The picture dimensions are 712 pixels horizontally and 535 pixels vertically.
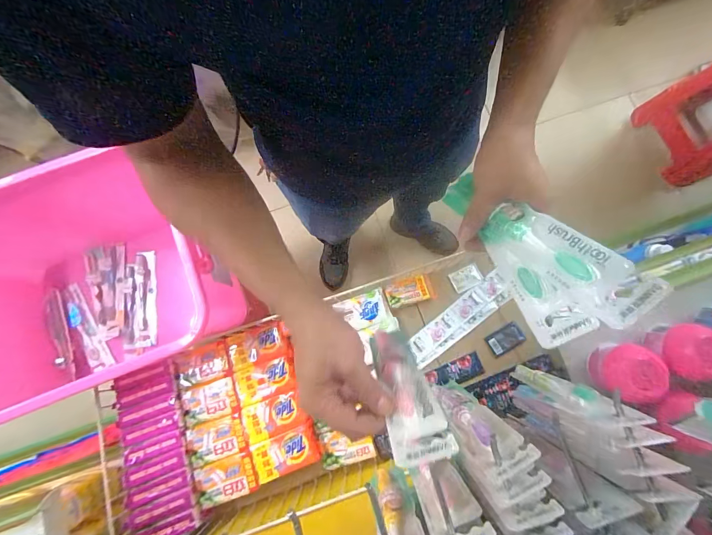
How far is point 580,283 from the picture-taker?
0.259 metres

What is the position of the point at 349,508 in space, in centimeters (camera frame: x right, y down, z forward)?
(-0.8, 39.7, 57.1)

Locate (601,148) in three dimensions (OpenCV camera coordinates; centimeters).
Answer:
(122.9, -59.2, 161.2)

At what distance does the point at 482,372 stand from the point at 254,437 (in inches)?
17.94

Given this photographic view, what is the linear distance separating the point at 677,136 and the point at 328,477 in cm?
181.8

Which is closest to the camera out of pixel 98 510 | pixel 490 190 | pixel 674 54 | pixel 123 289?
pixel 490 190

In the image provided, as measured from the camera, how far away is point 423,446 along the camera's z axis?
252mm

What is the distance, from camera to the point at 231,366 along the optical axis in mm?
678

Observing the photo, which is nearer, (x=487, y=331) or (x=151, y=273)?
(x=487, y=331)

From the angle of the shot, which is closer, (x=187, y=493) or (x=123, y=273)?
(x=187, y=493)

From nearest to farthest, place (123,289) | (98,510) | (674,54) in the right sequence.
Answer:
(98,510) → (123,289) → (674,54)

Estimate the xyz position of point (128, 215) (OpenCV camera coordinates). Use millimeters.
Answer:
(-596, -139, 914)

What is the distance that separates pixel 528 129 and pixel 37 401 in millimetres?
817

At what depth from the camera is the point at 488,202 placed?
34.0 centimetres

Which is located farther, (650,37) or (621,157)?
(621,157)

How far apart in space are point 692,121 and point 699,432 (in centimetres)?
174.8

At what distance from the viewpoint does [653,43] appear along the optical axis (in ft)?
4.443

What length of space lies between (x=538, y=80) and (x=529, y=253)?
166mm

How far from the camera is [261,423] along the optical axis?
638 millimetres

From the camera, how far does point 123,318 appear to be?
841 millimetres

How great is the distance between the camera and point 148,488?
0.605 m

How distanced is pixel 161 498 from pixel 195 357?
23.3 centimetres

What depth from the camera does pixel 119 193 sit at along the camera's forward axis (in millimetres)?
906
